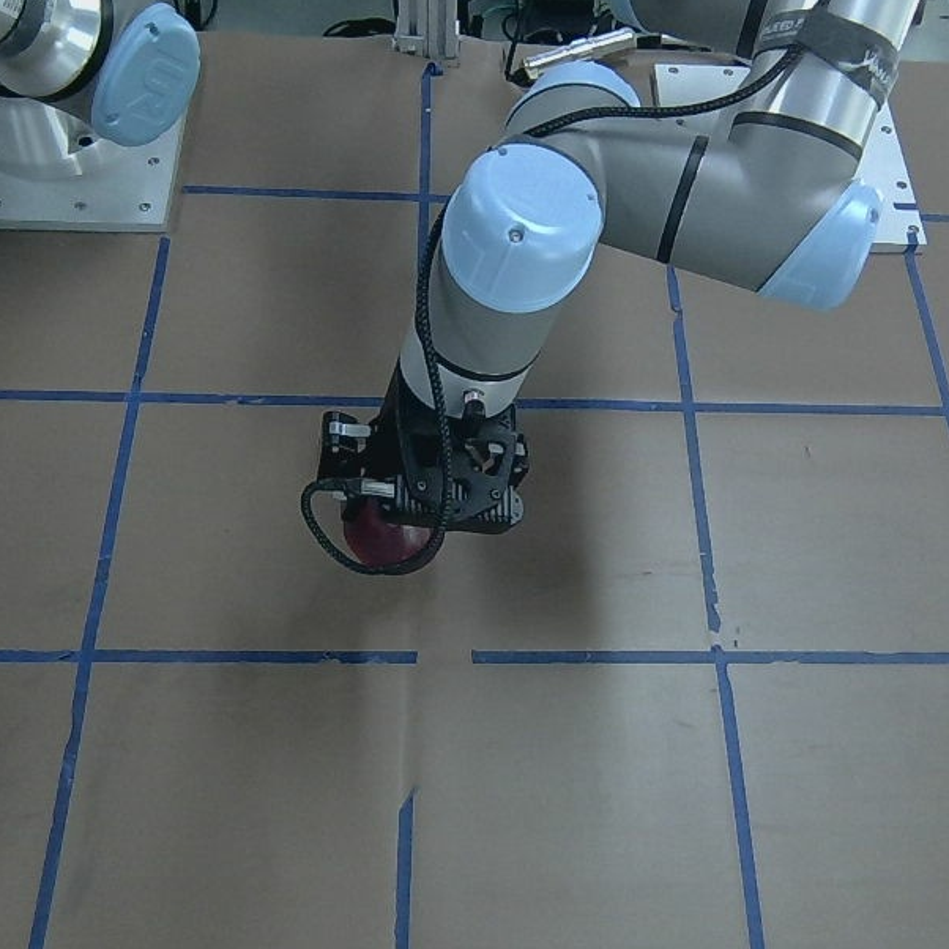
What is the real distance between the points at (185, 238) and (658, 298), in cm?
45.4
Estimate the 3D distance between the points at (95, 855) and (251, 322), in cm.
47.7
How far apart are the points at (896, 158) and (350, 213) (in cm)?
56.7
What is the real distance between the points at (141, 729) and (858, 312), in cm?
73.5
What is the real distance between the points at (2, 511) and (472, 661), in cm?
40.7
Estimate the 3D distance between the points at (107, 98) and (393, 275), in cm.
29.0
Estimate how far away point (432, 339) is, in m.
0.610
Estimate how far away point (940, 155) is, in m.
1.157
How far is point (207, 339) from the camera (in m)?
0.996
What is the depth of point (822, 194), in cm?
60.3
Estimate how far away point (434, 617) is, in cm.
86.6
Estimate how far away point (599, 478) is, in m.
0.942
